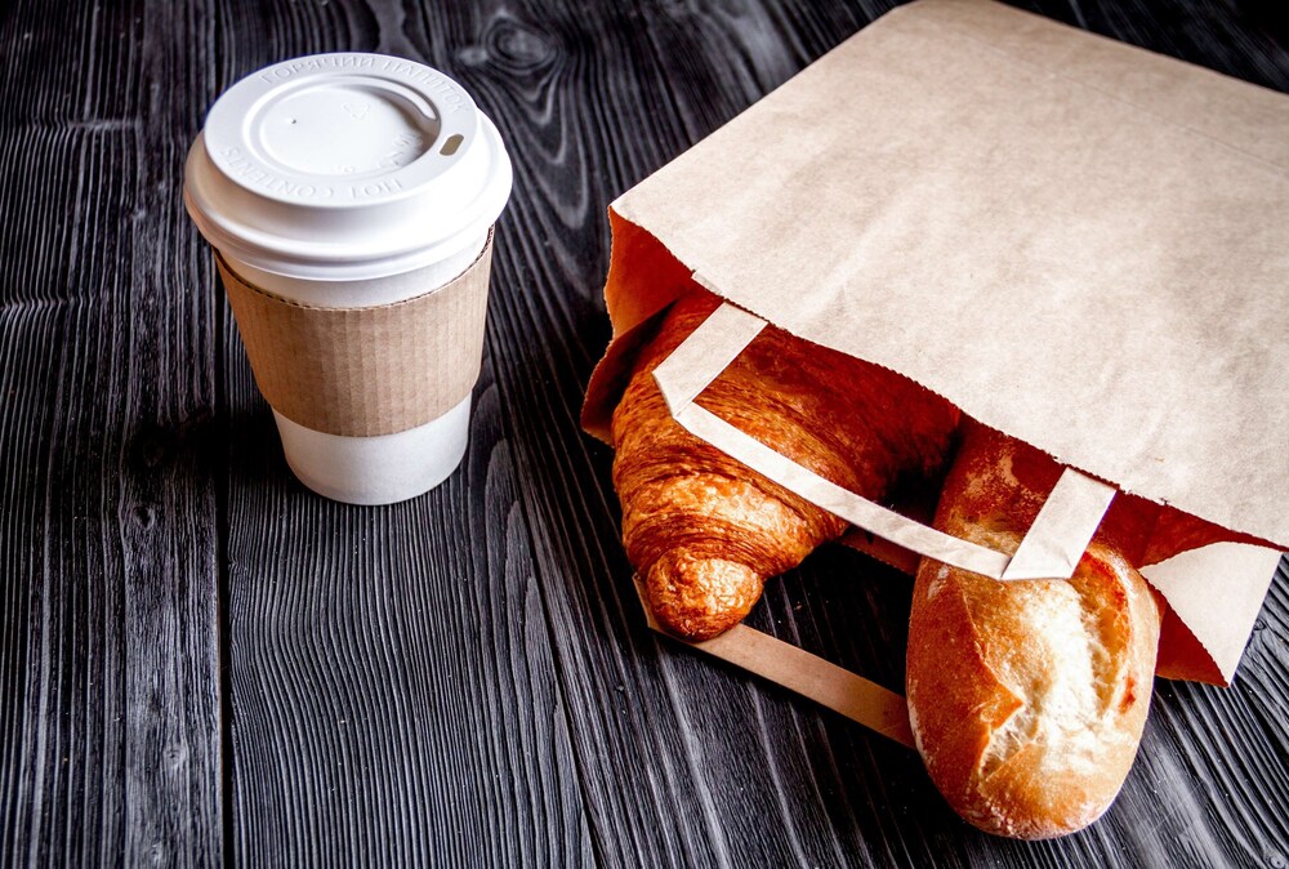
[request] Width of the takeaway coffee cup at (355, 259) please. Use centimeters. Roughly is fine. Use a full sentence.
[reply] Edge to edge, the takeaway coffee cup at (355, 259) spans 8 cm.
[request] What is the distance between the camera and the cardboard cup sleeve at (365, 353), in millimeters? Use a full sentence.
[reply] The cardboard cup sleeve at (365, 353) appears at a camera distance of 499 mm.
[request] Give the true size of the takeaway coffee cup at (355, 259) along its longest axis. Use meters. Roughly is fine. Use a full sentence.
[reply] Taking its longest dimension, the takeaway coffee cup at (355, 259) measures about 0.13 m.
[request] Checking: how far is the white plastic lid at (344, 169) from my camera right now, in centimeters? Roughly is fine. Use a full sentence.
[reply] From where the picture was taken, the white plastic lid at (344, 169) is about 47 cm away.
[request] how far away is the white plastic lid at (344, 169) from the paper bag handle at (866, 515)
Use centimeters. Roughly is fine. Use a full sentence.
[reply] Measured in 3D, the distance from the paper bag handle at (866, 515) to the white plastic lid at (344, 169) is 18 cm.
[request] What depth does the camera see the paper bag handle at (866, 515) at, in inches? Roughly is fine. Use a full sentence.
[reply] The paper bag handle at (866, 515) lies at roughly 19 in from the camera.
